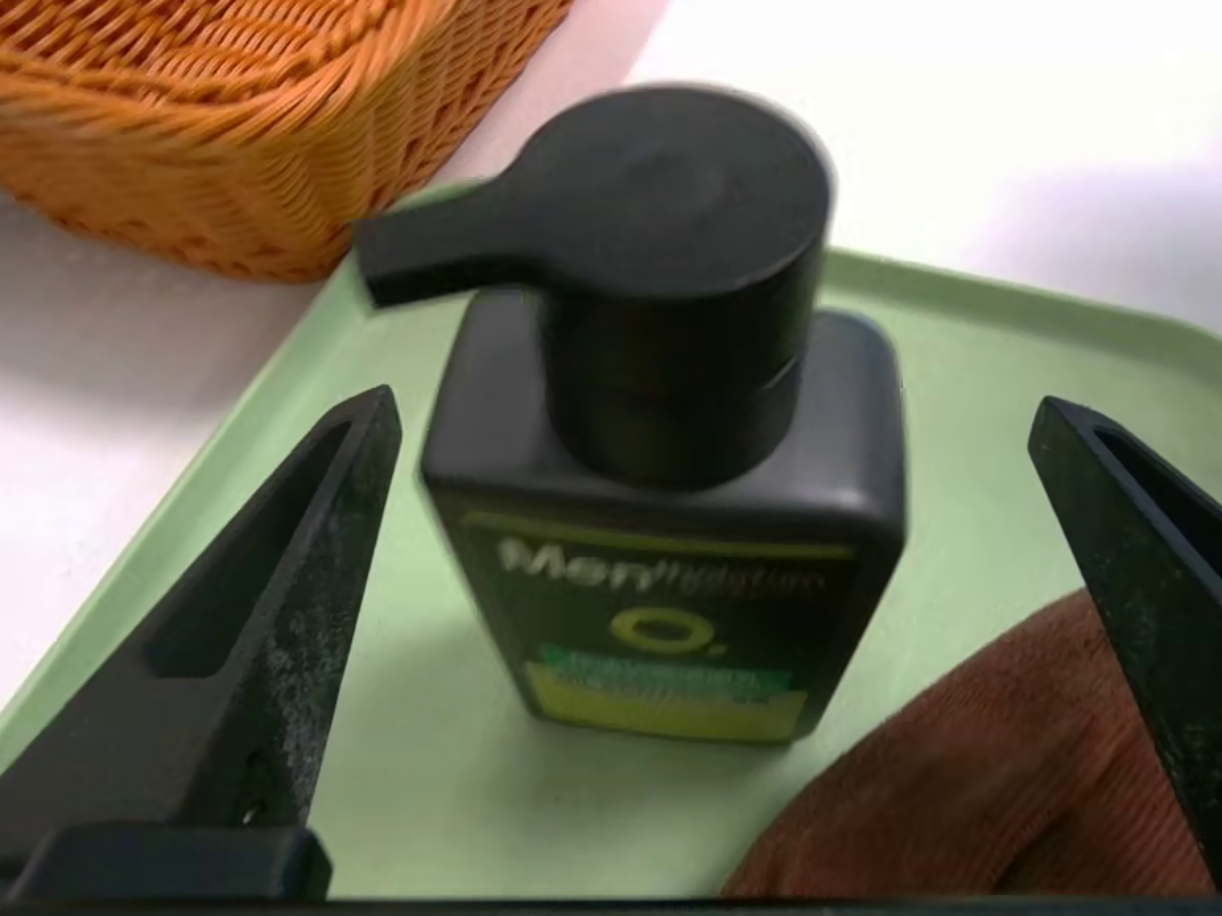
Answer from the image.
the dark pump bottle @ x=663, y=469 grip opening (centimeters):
6
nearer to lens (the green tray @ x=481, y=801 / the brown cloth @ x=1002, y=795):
brown cloth
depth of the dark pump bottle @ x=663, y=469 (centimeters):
10
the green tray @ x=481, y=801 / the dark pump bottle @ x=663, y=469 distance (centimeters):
11
